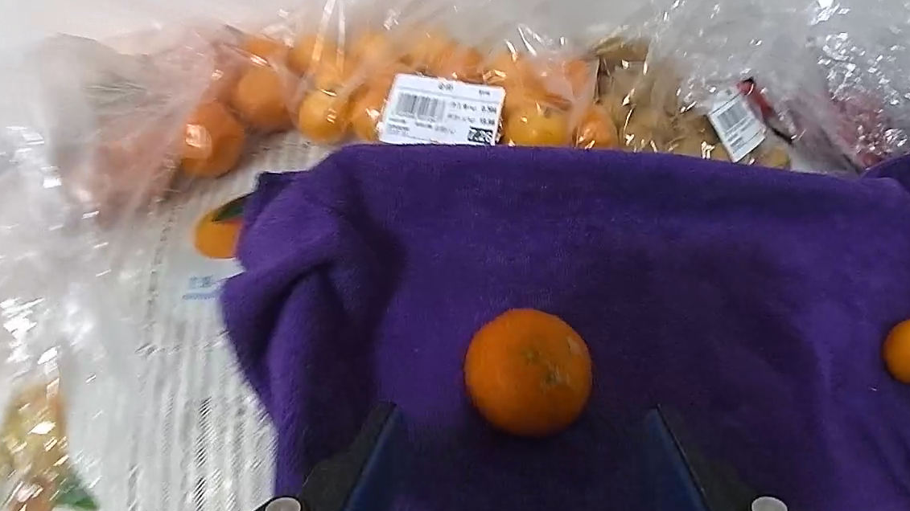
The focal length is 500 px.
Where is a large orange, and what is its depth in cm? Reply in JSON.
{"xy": [526, 369], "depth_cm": 15.0}
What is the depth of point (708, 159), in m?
0.218
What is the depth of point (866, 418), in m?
0.183
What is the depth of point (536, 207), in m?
0.210
